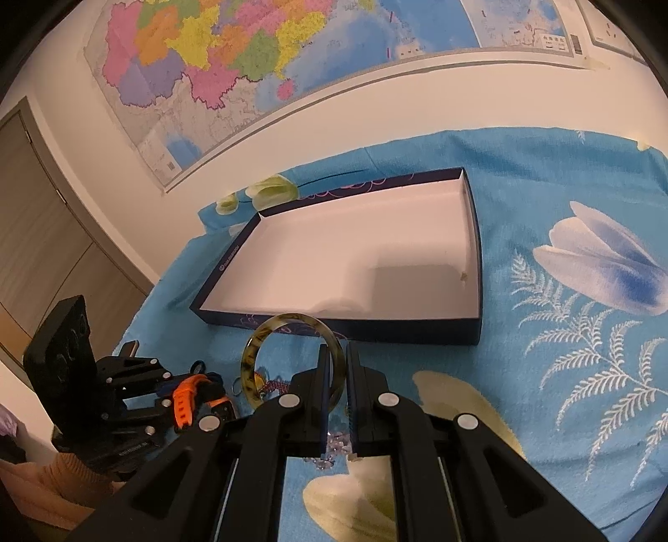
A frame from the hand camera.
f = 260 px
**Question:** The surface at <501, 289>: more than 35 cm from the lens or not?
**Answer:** no

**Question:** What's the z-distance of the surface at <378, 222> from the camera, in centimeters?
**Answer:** 26.8 cm

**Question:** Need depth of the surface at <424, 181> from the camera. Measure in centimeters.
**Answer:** 25.3 cm

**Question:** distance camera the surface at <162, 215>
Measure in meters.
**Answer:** 0.684 m

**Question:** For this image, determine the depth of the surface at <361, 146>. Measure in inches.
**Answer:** 13.3 in

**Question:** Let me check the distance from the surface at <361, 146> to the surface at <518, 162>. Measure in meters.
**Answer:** 0.225 m

